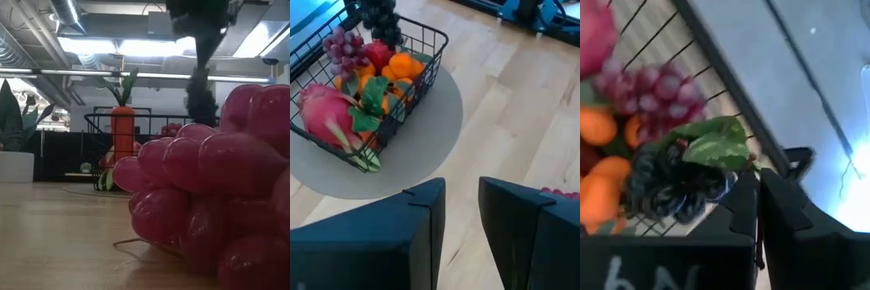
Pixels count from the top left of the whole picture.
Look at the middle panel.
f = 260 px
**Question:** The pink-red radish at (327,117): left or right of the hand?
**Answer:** Left.

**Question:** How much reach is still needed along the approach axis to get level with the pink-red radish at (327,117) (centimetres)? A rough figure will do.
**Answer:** 32 centimetres forward.

